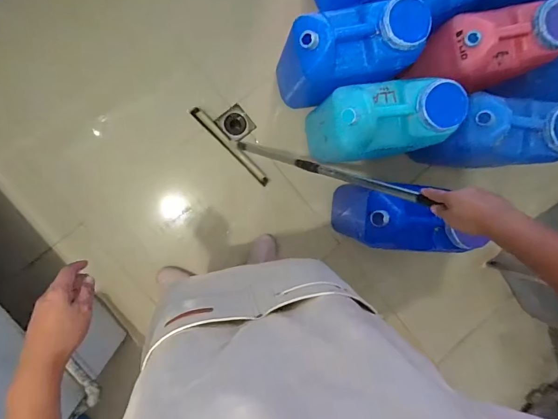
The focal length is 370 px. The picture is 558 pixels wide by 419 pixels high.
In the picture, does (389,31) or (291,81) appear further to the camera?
(291,81)

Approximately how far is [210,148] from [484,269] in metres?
1.257

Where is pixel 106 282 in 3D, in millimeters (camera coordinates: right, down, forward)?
(-538, 226, 1180)

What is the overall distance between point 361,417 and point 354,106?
0.734 meters

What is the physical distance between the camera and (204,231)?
4.118 ft

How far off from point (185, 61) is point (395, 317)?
1339 millimetres

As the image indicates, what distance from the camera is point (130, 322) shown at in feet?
3.881

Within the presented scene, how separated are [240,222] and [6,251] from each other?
72.8cm

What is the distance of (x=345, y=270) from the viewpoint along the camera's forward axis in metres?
1.266

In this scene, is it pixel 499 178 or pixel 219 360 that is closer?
pixel 219 360

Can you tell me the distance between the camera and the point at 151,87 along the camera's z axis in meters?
1.588

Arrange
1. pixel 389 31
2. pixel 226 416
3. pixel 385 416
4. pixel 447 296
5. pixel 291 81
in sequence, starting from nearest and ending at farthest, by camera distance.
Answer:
pixel 385 416 → pixel 226 416 → pixel 389 31 → pixel 291 81 → pixel 447 296

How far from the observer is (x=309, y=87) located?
1072 millimetres

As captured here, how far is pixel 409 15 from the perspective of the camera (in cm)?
84.6

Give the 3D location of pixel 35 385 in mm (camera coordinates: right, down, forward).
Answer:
(-238, 171, 373)

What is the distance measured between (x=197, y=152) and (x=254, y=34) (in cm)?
57.8

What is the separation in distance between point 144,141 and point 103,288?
73.0 centimetres

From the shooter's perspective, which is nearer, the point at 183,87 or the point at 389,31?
the point at 389,31

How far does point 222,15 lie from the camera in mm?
1480

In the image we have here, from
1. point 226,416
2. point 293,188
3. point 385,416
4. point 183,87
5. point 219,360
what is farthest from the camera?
point 183,87

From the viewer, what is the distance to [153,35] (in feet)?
4.944

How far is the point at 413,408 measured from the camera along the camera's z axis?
0.243 metres

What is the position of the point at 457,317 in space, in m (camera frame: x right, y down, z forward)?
(0.692, 0.417, 1.425)
